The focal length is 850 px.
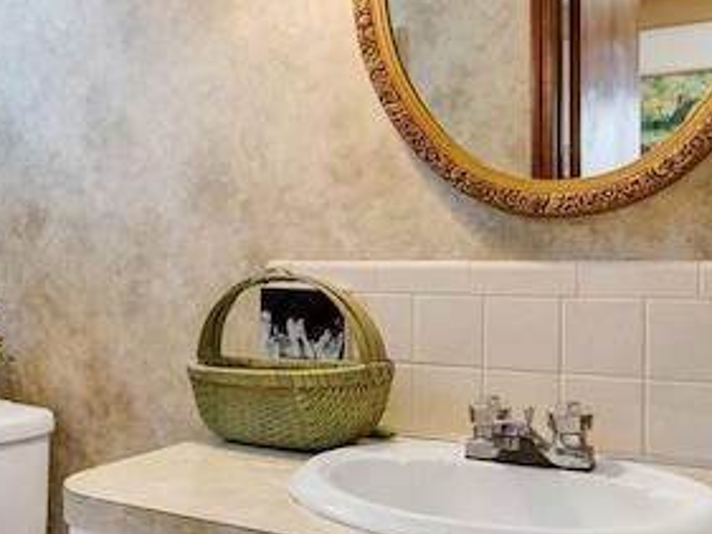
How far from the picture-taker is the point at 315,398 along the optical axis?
1.27 metres

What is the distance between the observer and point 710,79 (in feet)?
4.29

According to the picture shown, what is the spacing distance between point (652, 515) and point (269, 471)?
1.58 feet

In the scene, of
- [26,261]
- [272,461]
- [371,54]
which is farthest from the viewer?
[26,261]

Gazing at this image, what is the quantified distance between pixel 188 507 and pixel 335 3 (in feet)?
3.08

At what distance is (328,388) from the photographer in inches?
50.3

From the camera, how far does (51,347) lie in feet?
5.87

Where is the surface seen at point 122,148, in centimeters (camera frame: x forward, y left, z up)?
(171, 48, 25)

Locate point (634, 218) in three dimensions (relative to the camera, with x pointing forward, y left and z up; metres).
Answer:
(1.35, -0.40, 0.07)

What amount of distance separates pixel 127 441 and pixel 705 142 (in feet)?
3.82

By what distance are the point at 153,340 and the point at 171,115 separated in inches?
17.9

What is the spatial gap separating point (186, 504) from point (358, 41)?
2.82 ft

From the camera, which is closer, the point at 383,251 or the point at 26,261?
the point at 383,251

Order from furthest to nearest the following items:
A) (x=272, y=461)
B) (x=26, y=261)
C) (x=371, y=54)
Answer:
(x=26, y=261) → (x=371, y=54) → (x=272, y=461)

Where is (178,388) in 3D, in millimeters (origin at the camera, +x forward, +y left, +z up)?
(1665, 356, -243)

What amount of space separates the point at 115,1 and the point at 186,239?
0.53 m

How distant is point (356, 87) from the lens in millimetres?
1515

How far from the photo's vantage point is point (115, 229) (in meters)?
1.72

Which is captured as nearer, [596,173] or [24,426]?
[596,173]

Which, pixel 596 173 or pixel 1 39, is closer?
pixel 596 173

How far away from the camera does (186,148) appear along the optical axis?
5.42ft

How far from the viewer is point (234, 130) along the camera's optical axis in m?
1.61

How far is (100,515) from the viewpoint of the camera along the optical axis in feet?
3.32
